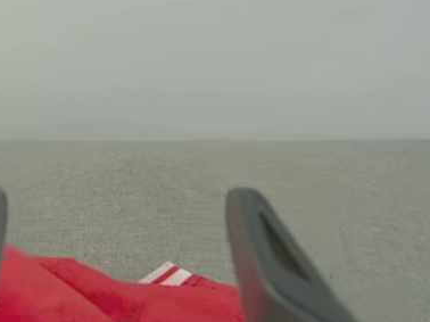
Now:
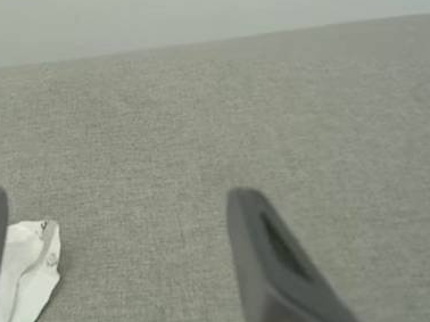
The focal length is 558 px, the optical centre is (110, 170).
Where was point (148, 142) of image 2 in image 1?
[217, 234]
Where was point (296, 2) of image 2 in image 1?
[356, 112]
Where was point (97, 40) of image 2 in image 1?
[161, 124]
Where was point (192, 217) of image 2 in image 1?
hidden
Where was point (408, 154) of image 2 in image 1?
out of view
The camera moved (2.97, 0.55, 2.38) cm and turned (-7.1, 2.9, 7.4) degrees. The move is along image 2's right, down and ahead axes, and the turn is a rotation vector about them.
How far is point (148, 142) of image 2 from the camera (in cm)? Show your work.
In image 1: (217, 234)
Lens distortion: small
Corrected for the turn = (217, 234) rotated by (7.1, -2.9, -7.4) degrees = (190, 152)
Disparity in x = 190 - 148 = 42 px
Pixels from centre = 190 - 110 = 80 px
Depth = (focal length * move right - pixels from centre * move ahead) / disparity = (558 * 2.97 - 80 * 2.38) / 42 = (1657.26 - 190.4) / 42 = 1466.86 / 42 = 34.9 cm
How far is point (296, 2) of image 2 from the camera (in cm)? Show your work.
In image 1: (356, 112)
Lens distortion: small
Corrected for the turn = (356, 112) rotated by (7.1, -2.9, -7.4) degrees = (315, 13)
Disparity in x = 315 - 296 = 19 px
Pixels from centre = 315 - 110 = 205 px
Depth = (focal length * move right - pixels from centre * move ahead) / disparity = (558 * 2.97 - 205 * 2.38) / 19 = (1657.26 - 487.9) / 19 = 1169.36 / 19 = 61.5 cm
